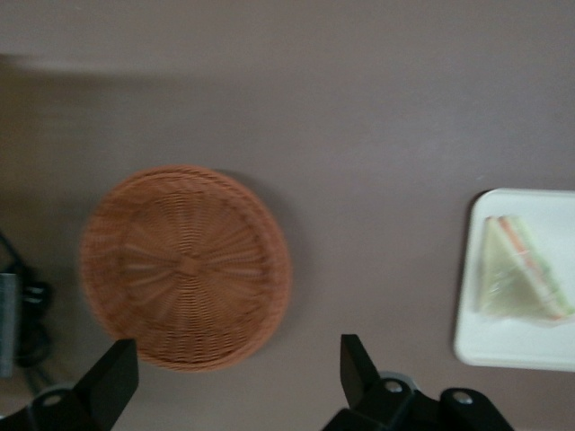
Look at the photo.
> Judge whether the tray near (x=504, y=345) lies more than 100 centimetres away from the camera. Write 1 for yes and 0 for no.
0
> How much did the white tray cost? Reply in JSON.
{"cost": null, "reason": "The price can't be told from the photo."}
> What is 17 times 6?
17 times 6 is 102.
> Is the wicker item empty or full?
It is empty.
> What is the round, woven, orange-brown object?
It looks like a shallow wicker basket.
